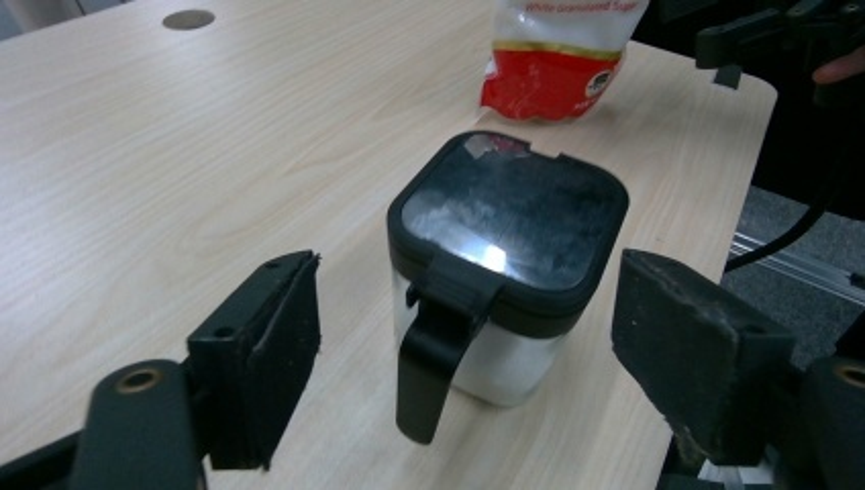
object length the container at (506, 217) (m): 0.119
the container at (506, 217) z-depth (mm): 151
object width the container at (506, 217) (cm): 6.4
